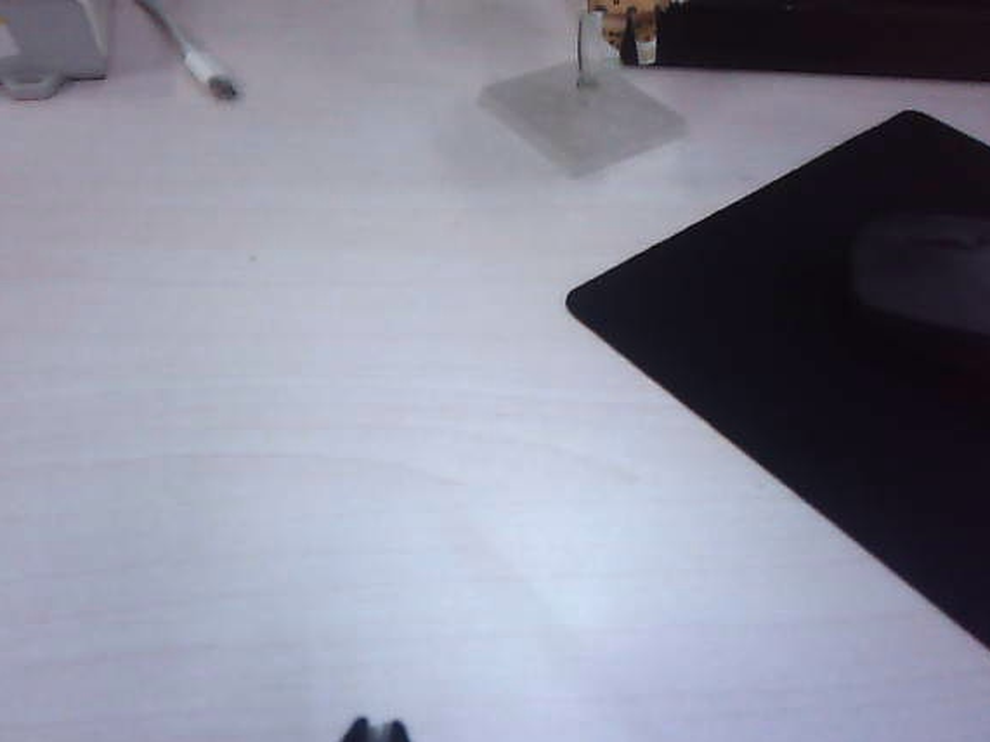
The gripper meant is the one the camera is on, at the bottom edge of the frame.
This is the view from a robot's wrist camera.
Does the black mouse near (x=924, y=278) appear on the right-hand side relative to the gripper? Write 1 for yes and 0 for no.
1
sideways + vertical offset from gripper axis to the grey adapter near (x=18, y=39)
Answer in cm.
left: 15.5, then up: 6.1
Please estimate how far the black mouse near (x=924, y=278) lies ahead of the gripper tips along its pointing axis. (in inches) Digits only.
6.4
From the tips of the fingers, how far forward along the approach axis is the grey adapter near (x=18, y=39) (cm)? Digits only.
25.7
